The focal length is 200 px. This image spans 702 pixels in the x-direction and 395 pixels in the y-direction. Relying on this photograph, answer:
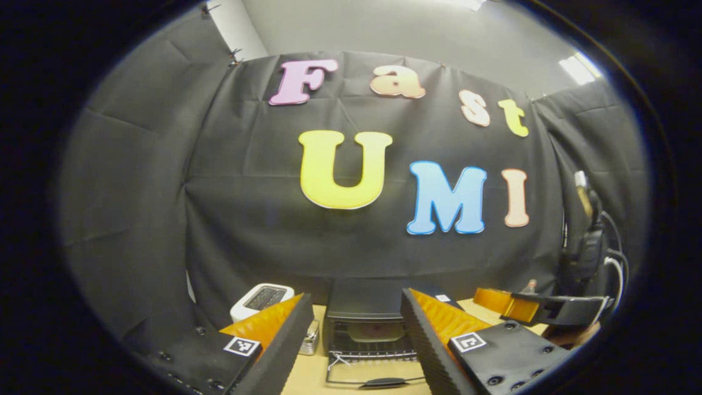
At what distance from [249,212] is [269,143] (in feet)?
1.03

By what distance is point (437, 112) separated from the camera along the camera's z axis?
2.525ft

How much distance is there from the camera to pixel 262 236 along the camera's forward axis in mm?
672

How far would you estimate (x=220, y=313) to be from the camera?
63.4 centimetres

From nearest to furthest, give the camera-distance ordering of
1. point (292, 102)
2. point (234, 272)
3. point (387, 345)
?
1. point (387, 345)
2. point (234, 272)
3. point (292, 102)

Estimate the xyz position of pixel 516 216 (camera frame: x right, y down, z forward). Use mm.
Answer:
(807, 92, 716)

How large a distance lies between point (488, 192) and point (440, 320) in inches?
33.98

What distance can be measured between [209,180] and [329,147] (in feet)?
1.73

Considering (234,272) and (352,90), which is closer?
(234,272)

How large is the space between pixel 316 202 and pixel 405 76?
2.695 feet

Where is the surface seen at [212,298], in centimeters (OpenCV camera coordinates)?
(-64.7, 51.9, 63.6)

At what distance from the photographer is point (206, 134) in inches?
27.16

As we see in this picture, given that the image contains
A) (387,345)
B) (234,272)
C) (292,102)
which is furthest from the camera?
(292,102)

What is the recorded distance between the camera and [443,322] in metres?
0.08

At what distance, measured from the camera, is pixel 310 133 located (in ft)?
2.43

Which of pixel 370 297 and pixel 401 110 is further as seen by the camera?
pixel 401 110

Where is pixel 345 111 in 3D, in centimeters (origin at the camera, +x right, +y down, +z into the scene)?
(-2.4, -41.1, 76.3)

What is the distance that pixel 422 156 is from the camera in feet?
2.44

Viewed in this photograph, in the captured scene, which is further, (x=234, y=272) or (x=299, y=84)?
(x=299, y=84)

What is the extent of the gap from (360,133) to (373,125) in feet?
0.24

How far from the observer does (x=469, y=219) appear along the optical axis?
71.8 cm

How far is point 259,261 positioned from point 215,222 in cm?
25.6

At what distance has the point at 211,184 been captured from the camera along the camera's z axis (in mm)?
672
